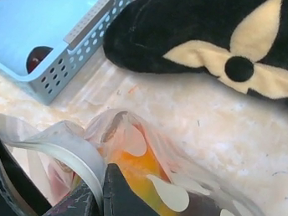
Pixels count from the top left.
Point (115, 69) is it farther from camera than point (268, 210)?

yes

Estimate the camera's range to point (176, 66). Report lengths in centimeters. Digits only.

37.5

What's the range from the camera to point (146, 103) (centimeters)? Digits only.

41.1

